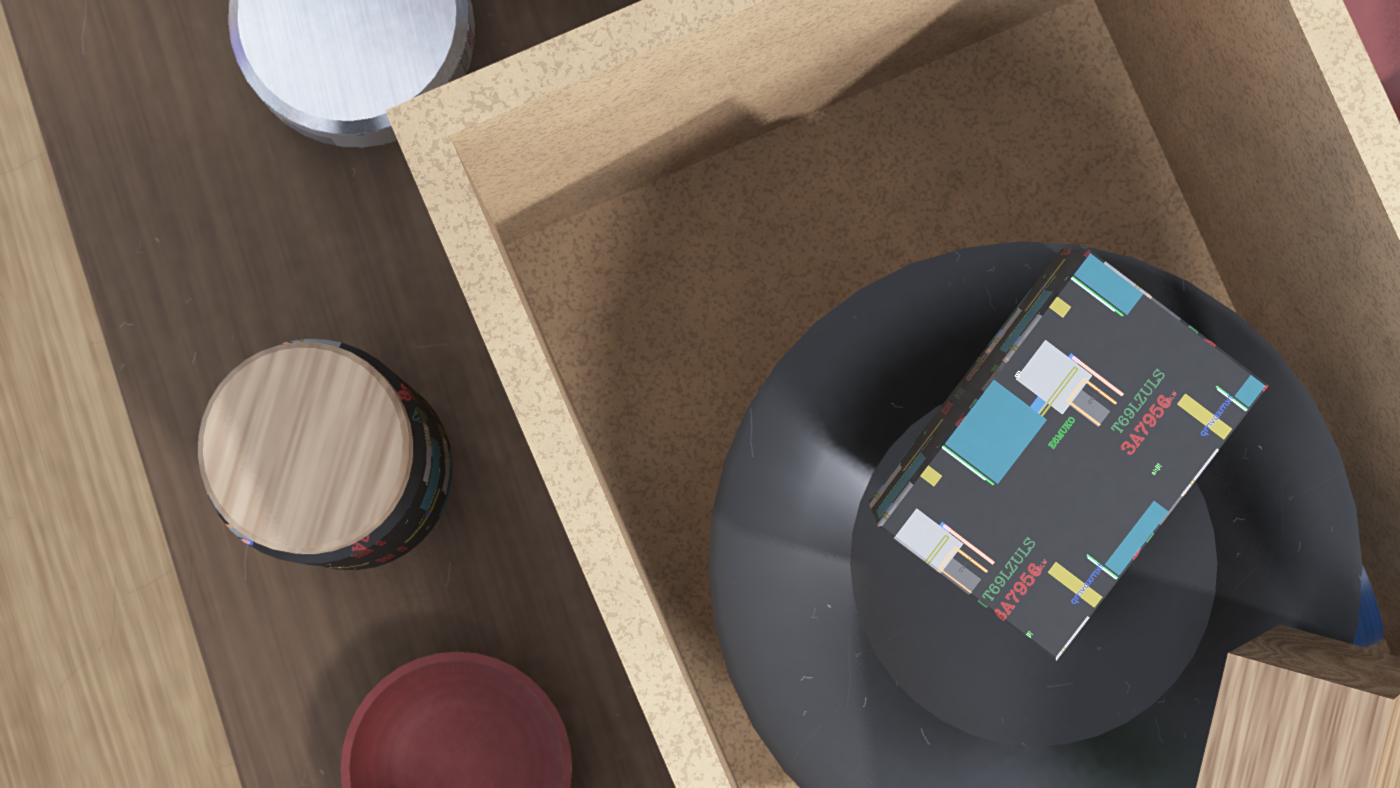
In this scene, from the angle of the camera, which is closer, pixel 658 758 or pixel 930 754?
pixel 930 754

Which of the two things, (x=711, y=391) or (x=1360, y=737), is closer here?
(x=1360, y=737)

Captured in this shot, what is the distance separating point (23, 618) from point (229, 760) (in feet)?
0.57

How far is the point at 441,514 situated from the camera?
0.95 m

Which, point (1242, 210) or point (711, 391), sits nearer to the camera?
point (1242, 210)

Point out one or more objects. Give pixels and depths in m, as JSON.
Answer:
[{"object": "box", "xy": [1064, 448], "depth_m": 0.766}]

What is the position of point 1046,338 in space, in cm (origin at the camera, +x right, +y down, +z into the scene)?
(9.9, -1.6, 76.4)

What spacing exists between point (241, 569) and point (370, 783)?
0.09m

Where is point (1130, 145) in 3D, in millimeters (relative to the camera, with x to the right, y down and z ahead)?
(156, -90, 971)

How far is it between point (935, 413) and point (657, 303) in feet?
0.46

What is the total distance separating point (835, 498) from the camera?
873 mm

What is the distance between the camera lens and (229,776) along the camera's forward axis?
1846mm

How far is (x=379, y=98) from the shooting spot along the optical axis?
94.0cm

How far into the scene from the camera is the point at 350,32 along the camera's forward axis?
942mm

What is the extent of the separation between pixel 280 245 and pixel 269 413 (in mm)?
145

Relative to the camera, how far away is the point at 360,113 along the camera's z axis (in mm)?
939

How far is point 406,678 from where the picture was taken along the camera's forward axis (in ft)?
3.08

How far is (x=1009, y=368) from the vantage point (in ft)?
2.51
